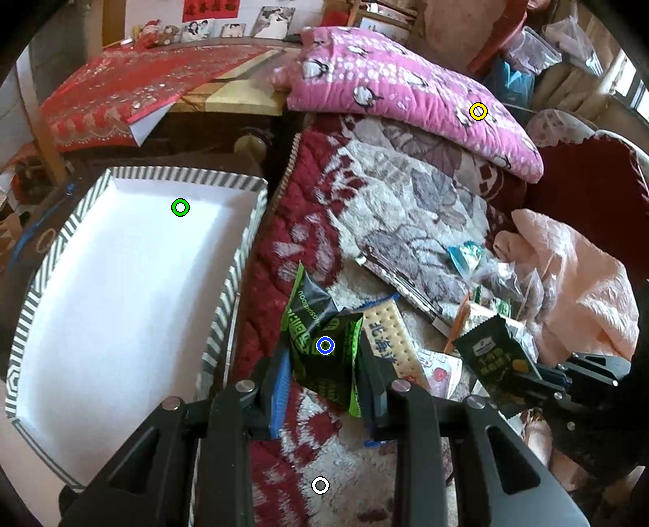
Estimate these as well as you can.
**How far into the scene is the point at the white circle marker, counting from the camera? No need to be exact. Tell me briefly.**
About 6 in from the camera.

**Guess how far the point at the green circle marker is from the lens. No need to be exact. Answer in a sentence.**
I'd say 9 in.

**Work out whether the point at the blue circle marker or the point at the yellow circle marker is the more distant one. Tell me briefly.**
The point at the yellow circle marker, by depth.

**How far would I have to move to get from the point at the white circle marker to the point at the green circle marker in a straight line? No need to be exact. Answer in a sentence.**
They're about 12 in apart.

